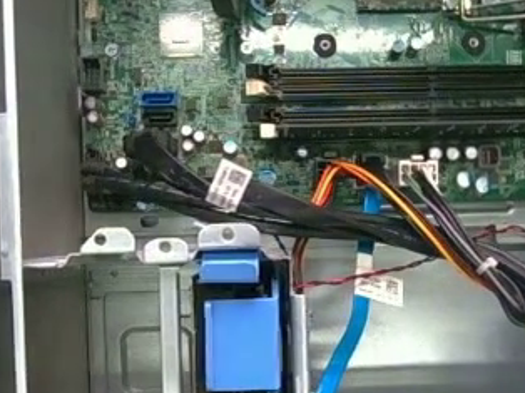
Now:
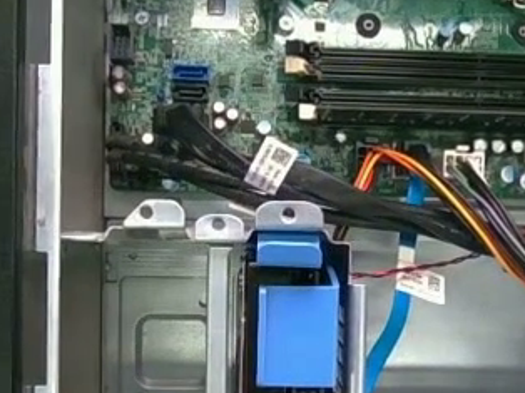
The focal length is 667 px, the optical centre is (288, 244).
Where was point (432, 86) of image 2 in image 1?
[388, 99]
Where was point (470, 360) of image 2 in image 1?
[441, 357]
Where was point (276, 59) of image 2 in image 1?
[240, 82]
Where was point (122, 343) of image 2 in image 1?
[108, 356]
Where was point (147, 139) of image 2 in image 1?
[121, 163]
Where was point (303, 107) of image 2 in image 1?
[264, 127]
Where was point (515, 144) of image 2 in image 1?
[469, 151]
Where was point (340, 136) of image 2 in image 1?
[301, 151]
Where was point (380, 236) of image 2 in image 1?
[340, 245]
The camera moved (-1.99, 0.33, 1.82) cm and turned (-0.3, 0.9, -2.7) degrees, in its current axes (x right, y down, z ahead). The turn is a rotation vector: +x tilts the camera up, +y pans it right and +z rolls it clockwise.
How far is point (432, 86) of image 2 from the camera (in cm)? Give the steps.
In image 1: (388, 99)
Lens distortion: small
With the camera's turn undone = (388, 99) rotated by (0.3, -0.9, 2.7) degrees = (384, 100)
Shift in x = 384 - 432 = -48 px
Pixels from centre = 384 - 288 = 96 px
Depth = (focal length * move right - pixels from centre * move ahead) / shift = (667 * (-1.99) - 96 * 1.82) / (-48) = (-1327.33 - 174.72) / (-48) = -1502.05 / (-48) = 31.3 cm
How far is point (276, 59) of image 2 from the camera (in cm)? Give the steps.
In image 1: (240, 82)
Lens distortion: small
With the camera's turn undone = (240, 82) rotated by (0.3, -0.9, 2.7) degrees = (237, 76)
Shift in x = 237 - 276 = -39 px
Pixels from centre = 237 - 288 = -51 px
Depth = (focal length * move right - pixels from centre * move ahead) / shift = (667 * (-1.99) - (-51) * 1.82) / (-39) = (-1327.33 - (-92.82)) / (-39) = -1234.51 / (-39) = 31.7 cm
